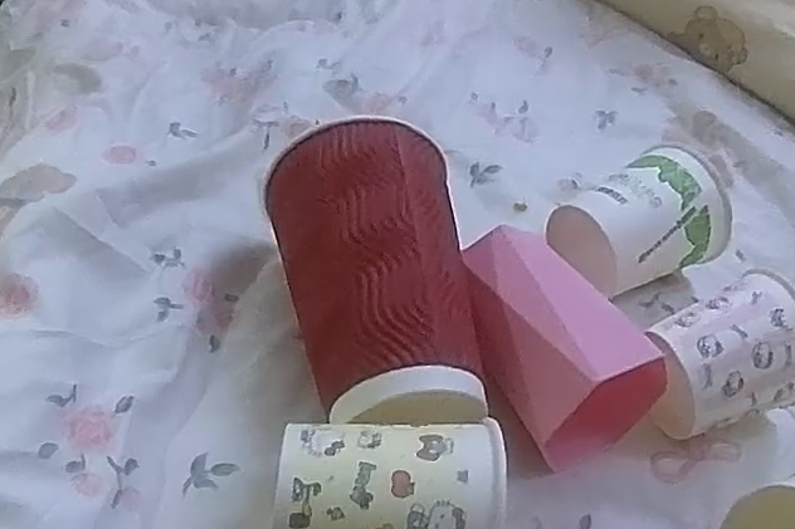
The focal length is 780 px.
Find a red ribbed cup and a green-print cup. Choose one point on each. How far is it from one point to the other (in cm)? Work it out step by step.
Red ribbed cup: pixel (361, 210), depth ≈ 29.8 cm
Green-print cup: pixel (654, 221), depth ≈ 34.8 cm
Difference across the image ≈ 14.3 cm
Depth difference = 34.8 - 29.8 = 5.0 cm
Distance = √(difference across the image² + depth difference²) = √(14.3² + 5.0²) = 15.1 cm
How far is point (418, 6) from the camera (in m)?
0.541
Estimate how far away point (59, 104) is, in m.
0.395
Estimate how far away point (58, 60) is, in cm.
42.5
